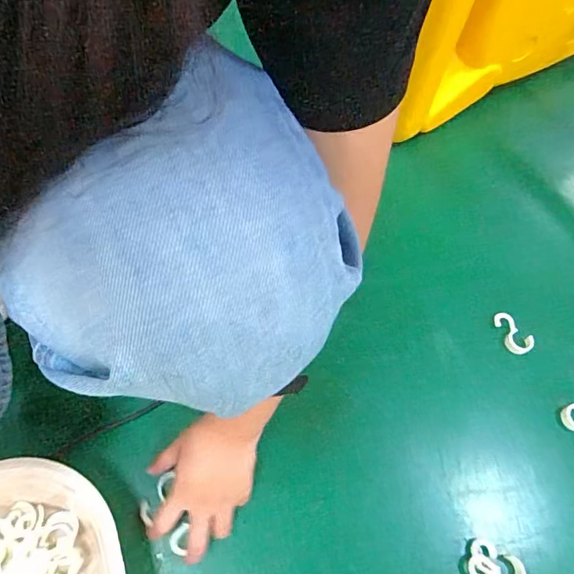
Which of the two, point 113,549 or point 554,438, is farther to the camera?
point 554,438

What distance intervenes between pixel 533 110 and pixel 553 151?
0.096 m

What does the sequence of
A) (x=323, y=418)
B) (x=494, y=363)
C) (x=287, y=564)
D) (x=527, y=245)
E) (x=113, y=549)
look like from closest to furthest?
(x=113, y=549), (x=287, y=564), (x=323, y=418), (x=494, y=363), (x=527, y=245)

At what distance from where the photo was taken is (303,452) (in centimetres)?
55.4

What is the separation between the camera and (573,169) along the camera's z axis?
3.112 feet

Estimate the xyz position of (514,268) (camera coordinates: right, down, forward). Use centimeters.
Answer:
(35.4, -2.8, 75.9)

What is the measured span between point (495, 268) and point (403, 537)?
44.1 centimetres

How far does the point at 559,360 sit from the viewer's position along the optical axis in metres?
0.655

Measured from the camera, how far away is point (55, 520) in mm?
465

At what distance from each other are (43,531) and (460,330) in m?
0.562

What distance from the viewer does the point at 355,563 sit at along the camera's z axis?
0.504 metres

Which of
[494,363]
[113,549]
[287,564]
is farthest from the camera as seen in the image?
[494,363]

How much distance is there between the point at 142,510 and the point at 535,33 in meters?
0.860

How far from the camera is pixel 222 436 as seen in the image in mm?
447

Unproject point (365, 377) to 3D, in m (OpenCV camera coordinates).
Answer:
(0.098, 0.117, 0.606)

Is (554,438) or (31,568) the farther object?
(554,438)

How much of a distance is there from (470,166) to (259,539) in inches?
29.97

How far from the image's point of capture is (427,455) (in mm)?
565

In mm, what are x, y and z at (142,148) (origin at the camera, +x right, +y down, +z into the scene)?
(-50, -47, 159)

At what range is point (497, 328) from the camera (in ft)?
2.210

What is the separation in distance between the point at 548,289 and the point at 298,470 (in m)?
0.473

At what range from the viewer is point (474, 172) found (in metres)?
0.926
